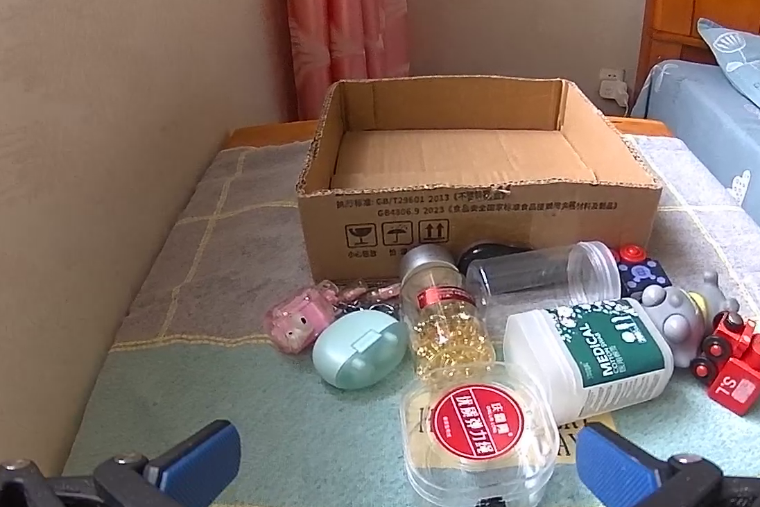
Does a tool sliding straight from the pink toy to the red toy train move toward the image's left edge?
no

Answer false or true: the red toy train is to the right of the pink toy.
true

